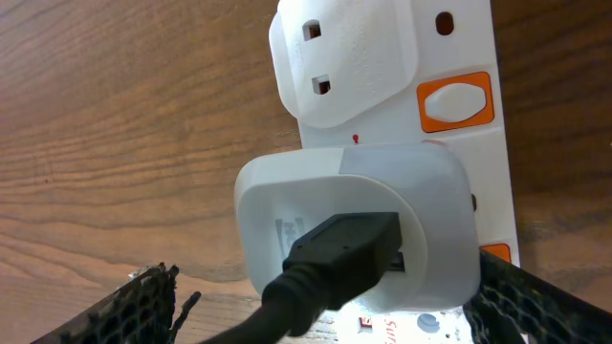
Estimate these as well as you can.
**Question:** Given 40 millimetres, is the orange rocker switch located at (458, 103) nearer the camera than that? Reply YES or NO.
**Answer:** NO

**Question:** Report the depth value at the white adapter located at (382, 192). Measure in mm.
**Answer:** 72 millimetres or so.

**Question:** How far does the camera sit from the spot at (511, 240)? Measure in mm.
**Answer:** About 99 millimetres.

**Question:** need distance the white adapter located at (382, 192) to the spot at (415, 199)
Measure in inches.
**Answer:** Best guess: 0.3 inches.

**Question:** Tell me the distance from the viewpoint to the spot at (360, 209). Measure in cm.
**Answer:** Its depth is about 7.3 centimetres.

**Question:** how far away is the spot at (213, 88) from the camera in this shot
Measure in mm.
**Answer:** About 159 millimetres.

